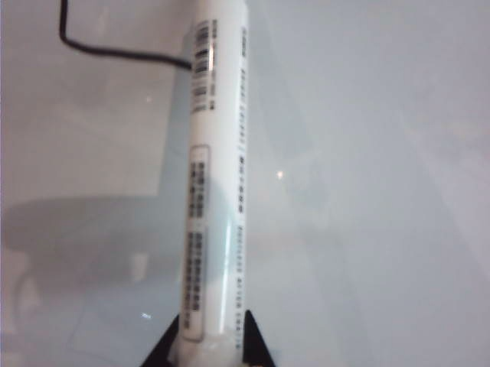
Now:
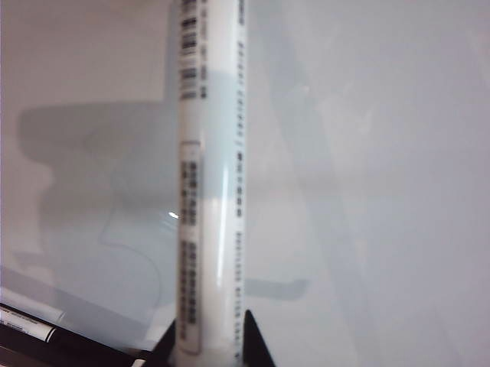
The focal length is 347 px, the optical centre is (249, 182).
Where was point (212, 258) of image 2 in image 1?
moved
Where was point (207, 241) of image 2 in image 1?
moved
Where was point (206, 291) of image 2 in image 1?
moved
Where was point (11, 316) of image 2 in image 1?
out of view
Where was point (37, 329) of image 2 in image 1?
out of view
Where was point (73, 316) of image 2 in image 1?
out of view
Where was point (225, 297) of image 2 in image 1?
moved
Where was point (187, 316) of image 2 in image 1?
on the gripper
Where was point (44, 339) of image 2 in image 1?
out of view
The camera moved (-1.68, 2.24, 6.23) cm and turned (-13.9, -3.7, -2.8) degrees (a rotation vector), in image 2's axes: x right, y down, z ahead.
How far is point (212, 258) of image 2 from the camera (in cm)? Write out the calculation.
Same point in image 1: it moved, so can't triangulate
Depth by eye ≈ 7.6 cm
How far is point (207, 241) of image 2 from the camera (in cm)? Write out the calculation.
Same point in image 1: it moved, so can't triangulate
Depth by eye ≈ 7.6 cm
